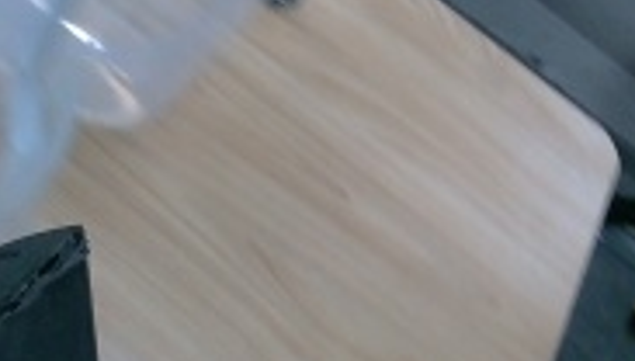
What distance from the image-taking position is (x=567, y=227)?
0.442 metres

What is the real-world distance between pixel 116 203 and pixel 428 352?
0.160 m

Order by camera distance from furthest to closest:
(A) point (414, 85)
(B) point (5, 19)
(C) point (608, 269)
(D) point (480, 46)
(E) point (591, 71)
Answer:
(E) point (591, 71) > (C) point (608, 269) > (D) point (480, 46) > (A) point (414, 85) > (B) point (5, 19)

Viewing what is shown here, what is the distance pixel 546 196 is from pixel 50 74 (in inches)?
11.14

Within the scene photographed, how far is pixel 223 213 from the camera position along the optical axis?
353mm

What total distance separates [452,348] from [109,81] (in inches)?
8.27

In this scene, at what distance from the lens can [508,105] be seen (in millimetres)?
479

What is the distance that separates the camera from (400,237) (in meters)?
0.387

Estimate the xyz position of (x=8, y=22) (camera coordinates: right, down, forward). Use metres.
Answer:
(-0.144, -0.074, 0.360)

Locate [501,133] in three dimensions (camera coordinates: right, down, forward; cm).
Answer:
(11.3, -2.8, 46.2)

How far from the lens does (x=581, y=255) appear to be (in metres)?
0.434

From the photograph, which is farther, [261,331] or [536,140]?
[536,140]

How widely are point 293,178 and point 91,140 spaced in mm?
98

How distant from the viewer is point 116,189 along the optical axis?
1.107ft

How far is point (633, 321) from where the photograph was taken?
53.60 inches

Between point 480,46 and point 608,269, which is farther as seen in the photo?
point 608,269

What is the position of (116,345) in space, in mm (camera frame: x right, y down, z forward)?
(-80, 66, 300)

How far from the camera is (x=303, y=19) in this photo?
1.453ft

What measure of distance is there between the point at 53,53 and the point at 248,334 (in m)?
0.162

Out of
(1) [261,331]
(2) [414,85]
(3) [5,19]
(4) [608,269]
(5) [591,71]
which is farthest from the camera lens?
(5) [591,71]

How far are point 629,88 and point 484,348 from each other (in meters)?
1.436

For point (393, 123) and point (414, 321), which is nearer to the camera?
point (414, 321)

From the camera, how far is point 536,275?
41.1cm
